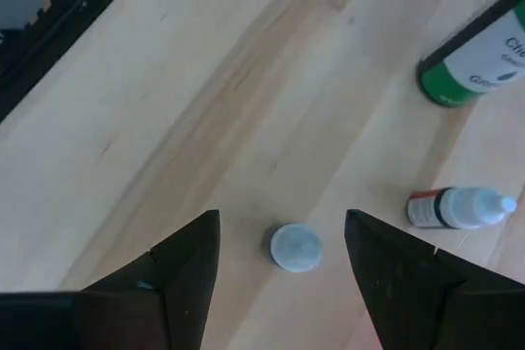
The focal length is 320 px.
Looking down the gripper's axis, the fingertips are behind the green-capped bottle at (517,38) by 3 centimetres.
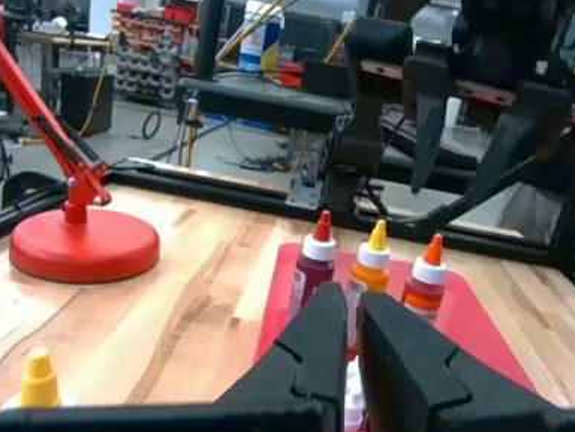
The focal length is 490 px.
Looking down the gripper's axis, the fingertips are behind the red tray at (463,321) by 33 centimetres.
